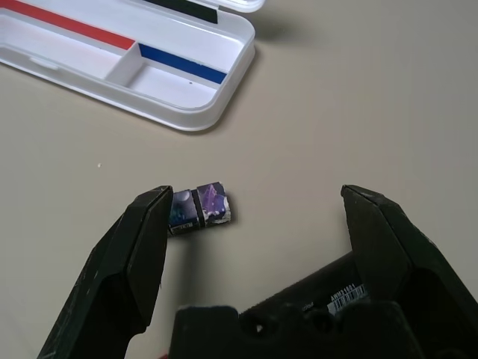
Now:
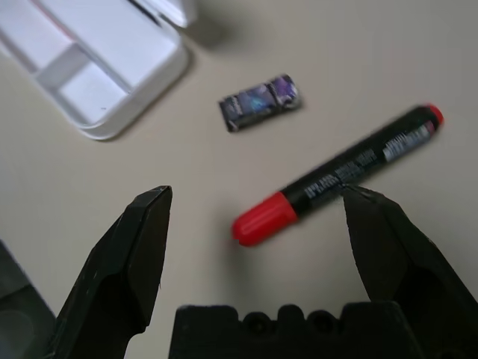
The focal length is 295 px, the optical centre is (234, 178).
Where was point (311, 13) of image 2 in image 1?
[259, 114]
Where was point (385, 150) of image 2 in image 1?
[328, 303]
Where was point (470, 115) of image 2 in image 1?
hidden
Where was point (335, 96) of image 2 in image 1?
[275, 216]
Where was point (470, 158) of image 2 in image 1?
hidden
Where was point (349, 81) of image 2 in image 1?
[293, 201]
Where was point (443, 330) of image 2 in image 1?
on the gripper
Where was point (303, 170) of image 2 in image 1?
hidden
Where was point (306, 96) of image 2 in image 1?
[240, 211]
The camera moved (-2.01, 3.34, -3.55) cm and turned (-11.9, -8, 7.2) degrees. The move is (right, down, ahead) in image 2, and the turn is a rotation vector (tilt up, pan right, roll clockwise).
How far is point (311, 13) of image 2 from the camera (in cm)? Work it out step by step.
Match in image 1: (259, 114)
Lens distortion: small
Without the rotation = (259, 114) rotated by (11.9, 8, -7.2) degrees = (292, 38)
Disparity in y = 38 - 13 = 25 px
Pixels from centre = 38 - 178 = -140 px
Depth = (focal length * move down - pixels from centre * move ahead) / disparity = (295 * 3.34 - (-140) * (-3.55)) / 25 = (985.3 - 497) / 25 = 488.3 / 25 = 19.5 cm
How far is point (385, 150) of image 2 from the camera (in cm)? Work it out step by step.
Match in image 1: (328, 303)
Lens distortion: small
Without the rotation = (328, 303) rotated by (11.9, 8, -7.2) degrees = (380, 226)
Disparity in y = 226 - 150 = 76 px
Pixels from centre = 226 - 178 = 48 px
Depth = (focal length * move down - pixels from centre * move ahead) / disparity = (295 * 3.34 - 48 * (-3.55)) / 76 = (985.3 - (-170.4)) / 76 = 1155.7 / 76 = 15.2 cm
